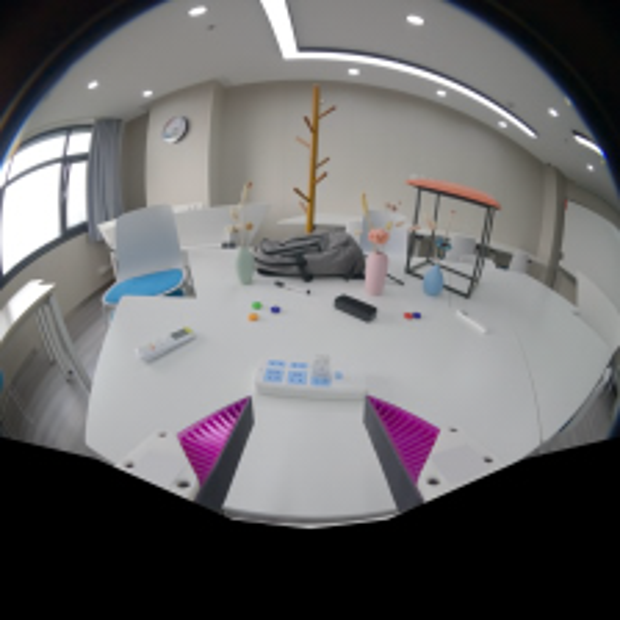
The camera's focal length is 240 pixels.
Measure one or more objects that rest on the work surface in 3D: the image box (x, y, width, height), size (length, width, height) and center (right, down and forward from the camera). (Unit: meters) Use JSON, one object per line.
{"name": "white power strip", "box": [255, 354, 110, 45], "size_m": [0.210, 0.071, 0.056], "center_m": [0.000, 0.131, 0.457]}

